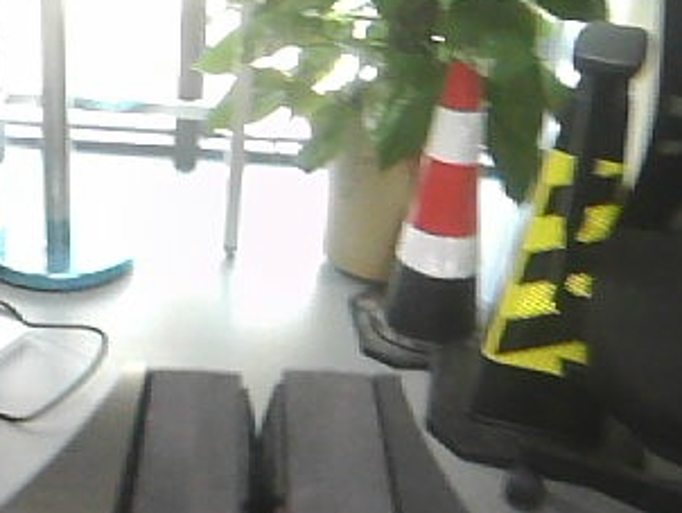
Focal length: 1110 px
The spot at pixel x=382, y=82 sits 1.83 m from the camera.
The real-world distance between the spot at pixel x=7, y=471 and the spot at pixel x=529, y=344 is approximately 0.74 m.
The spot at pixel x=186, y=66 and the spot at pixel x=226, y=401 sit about 2.40 m from each other.
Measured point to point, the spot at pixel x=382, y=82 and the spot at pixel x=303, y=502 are 1.76 m apart.
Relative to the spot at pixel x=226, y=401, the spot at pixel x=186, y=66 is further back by 2.34 m.
